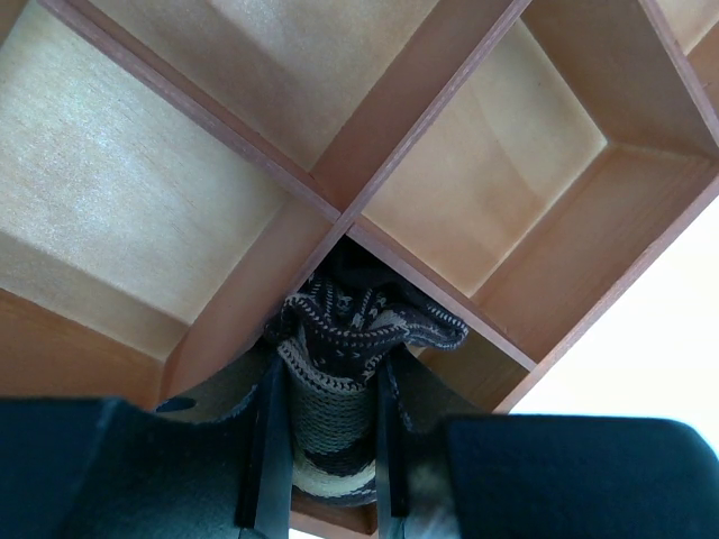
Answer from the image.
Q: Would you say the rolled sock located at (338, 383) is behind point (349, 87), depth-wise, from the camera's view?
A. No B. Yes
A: A.
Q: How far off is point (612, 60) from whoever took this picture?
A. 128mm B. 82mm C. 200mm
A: A.
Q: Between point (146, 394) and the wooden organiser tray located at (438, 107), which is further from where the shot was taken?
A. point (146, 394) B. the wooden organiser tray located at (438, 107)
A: A.
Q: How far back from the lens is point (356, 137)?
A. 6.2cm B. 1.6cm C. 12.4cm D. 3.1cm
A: C.
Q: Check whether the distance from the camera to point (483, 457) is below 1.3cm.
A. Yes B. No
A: B.
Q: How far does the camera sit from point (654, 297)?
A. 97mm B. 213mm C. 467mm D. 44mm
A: B.
